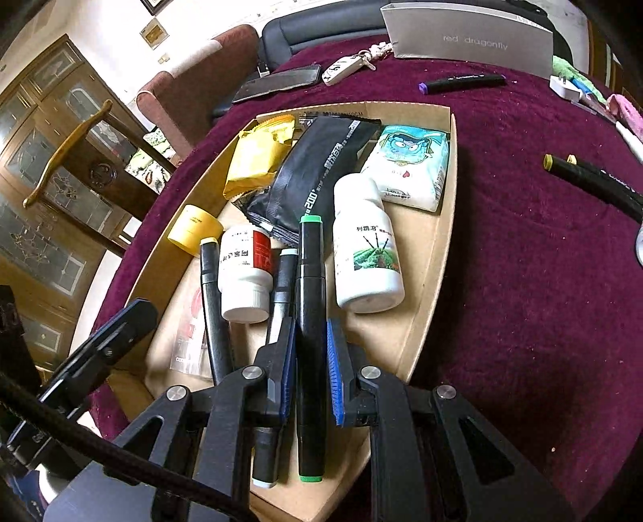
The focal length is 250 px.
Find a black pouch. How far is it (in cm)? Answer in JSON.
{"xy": [324, 154], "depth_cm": 15.9}
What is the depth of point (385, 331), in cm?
12.7
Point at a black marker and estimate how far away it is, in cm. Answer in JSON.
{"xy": [311, 270], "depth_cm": 12.8}
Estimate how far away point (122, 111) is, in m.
1.930
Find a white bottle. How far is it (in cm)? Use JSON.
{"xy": [369, 285], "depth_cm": 10.9}
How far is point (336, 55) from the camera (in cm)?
36.3
